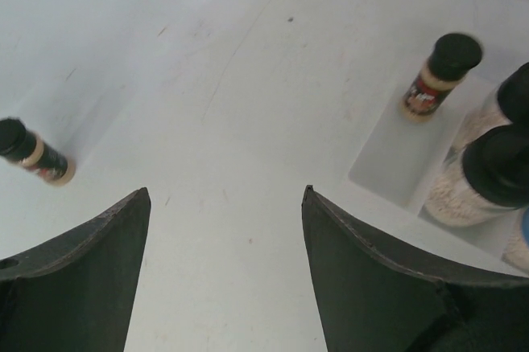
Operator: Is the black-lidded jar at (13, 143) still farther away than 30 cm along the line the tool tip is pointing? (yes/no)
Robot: No.
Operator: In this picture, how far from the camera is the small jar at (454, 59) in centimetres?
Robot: 30.6 cm.
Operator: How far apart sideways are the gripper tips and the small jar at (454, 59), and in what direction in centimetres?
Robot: 20.4 cm to the right.
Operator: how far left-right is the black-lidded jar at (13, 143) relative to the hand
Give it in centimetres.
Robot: 20.2 cm to the left.
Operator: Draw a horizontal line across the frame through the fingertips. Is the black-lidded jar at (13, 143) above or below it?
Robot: Above.
